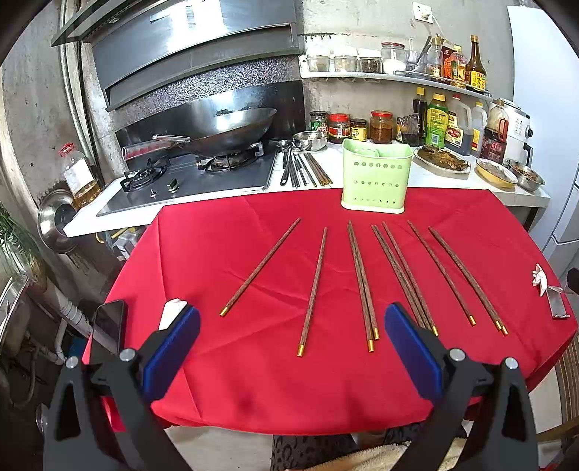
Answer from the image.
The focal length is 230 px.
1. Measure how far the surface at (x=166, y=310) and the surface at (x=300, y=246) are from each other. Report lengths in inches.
~10.0 inches.
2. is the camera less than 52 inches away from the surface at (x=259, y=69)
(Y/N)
Y.
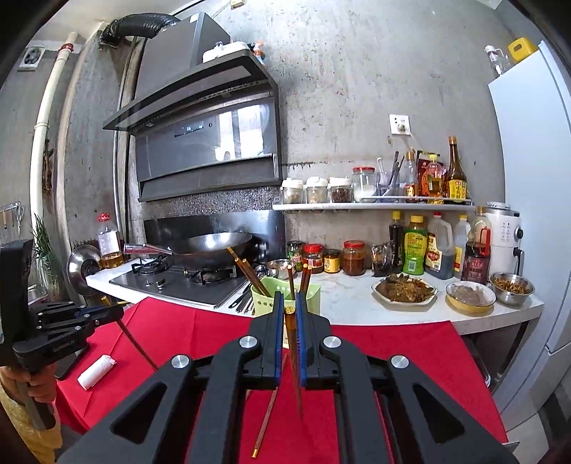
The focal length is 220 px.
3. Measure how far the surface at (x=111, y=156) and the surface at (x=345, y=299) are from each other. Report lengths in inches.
~63.8 inches.
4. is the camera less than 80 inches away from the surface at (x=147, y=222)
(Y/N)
Y.
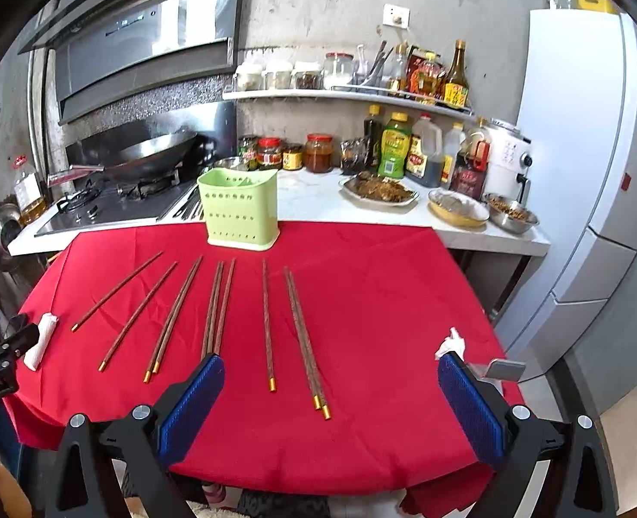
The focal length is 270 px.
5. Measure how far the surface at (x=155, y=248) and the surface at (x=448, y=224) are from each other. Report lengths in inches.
~28.0 inches.
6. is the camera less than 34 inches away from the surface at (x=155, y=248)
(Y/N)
Y.
